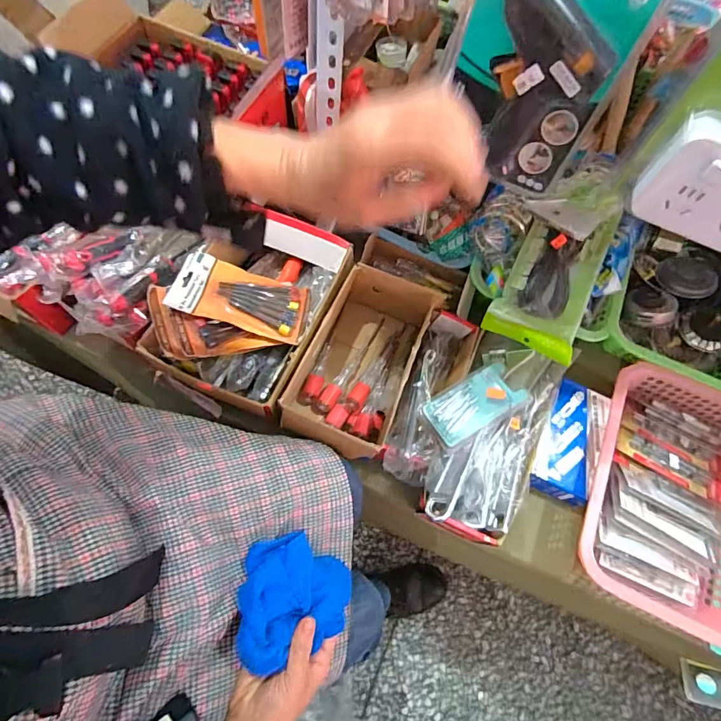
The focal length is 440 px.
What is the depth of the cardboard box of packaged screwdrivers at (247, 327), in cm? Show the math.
Endpoints: (286, 214), (192, 388)
Real size: about 26.2 cm
Size in pixels = sqrt((286 - 192)^2 + (388 - 214)^2) = 198 px
Distance = focal length * real size / size in pixels = 440 * 26.2 / 198 = 58.2 cm
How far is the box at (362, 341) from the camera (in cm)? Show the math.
Endpoints: (401, 278), (322, 443)
Real size: about 25.1 cm
Size in pixels = sqrt((401 - 322)^2 + (443 - 278)^2) = 183 px
Distance = focal length * real size / size in pixels = 440 * 25.1 / 183 = 60.3 cm
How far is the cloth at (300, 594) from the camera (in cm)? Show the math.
Endpoints: (280, 536), (280, 672)
Real size: about 13.5 cm
Size in pixels = 672 - 536 = 136 px
Distance = focal length * real size / size in pixels = 440 * 13.5 / 136 = 43.7 cm
